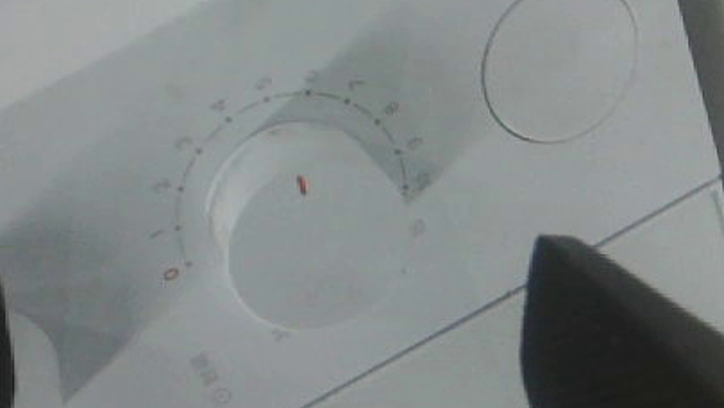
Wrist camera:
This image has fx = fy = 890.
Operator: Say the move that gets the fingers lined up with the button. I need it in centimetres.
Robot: 6.6 cm to the right; 1.1 cm up.
